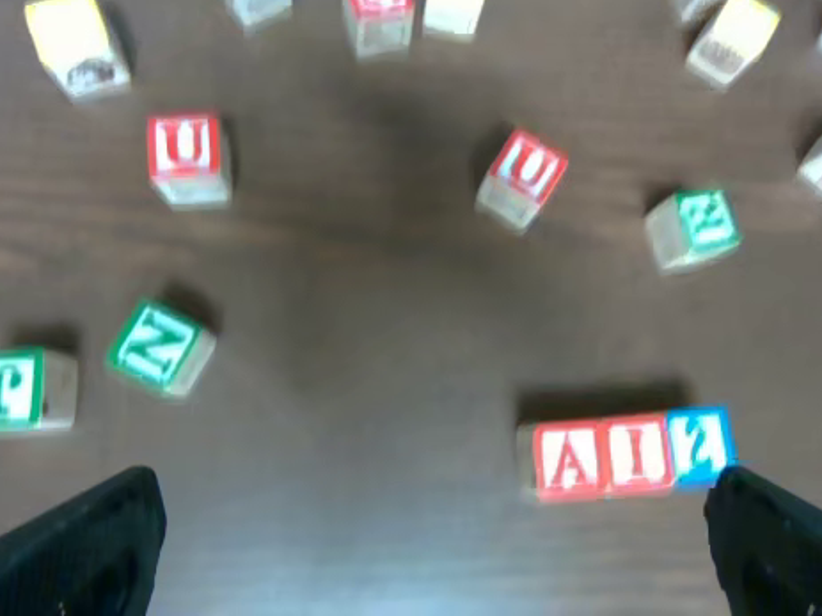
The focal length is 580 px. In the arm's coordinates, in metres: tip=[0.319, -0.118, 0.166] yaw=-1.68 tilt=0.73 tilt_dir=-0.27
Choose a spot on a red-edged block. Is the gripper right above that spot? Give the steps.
Red-edged block: at (364, 18)
Where the gripper would land: (372, 469)
Gap right in the picture: about -0.013 m
Gap up in the picture: about 0.211 m
Picture right, in the arm's axes = (cos(yaw), sin(yaw)) = (cos(-1.68), sin(-1.68)) = (-0.109, -0.994)
Picture up, in the arm's axes = (-sin(yaw), cos(yaw)) = (0.994, -0.109)
Move = gap right * picture right + gap up * picture up = -0.013 * (-0.109, -0.994) + 0.211 * (0.994, -0.109) = (0.211, -0.010) m
Goal = tip + move = (0.319, -0.118) + (0.211, -0.010) = (0.530, -0.128) m
Length of the move = sqrt(0.211^2 + (-0.010)^2) = 0.211 m
Lined up (within 0.02 m)? 0.211 >= 0.02, so no
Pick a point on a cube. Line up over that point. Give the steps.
Cube: at (73, 36)
Where the gripper would land: (372, 469)
Gap right in the picture: about -0.143 m
Gap up in the picture: about 0.188 m
Picture right, in the arm's axes = (cos(yaw), sin(yaw)) = (cos(-1.68), sin(-1.68)) = (-0.109, -0.994)
Picture up, in the arm's axes = (-sin(yaw), cos(yaw)) = (0.994, -0.109)
Move = gap right * picture right + gap up * picture up = -0.143 * (-0.109, -0.994) + 0.188 * (0.994, -0.109) = (0.202, 0.122) m
Goal = tip + move = (0.319, -0.118) + (0.202, 0.122) = (0.521, 0.004) m
Length of the move = sqrt(0.202^2 + 0.122^2) = 0.236 m
Lined up already (within 0.02 m)? 0.236 >= 0.02, so no
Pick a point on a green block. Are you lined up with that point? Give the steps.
Green block: at (2, 375)
Where the gripper would land: (372, 469)
Gap right in the picture: about -0.147 m
Gap up in the picture: about 0.034 m
Picture right, in the arm's axes = (cos(yaw), sin(yaw)) = (cos(-1.68), sin(-1.68)) = (-0.109, -0.994)
Picture up, in the arm's axes = (-sin(yaw), cos(yaw)) = (0.994, -0.109)
Move = gap right * picture right + gap up * picture up = -0.147 * (-0.109, -0.994) + 0.034 * (0.994, -0.109) = (0.050, 0.142) m
Goal = tip + move = (0.319, -0.118) + (0.050, 0.142) = (0.369, 0.024) m
Length of the move = sqrt(0.050^2 + 0.142^2) = 0.151 m
Lined up (within 0.02 m)? 0.151 >= 0.02, so no
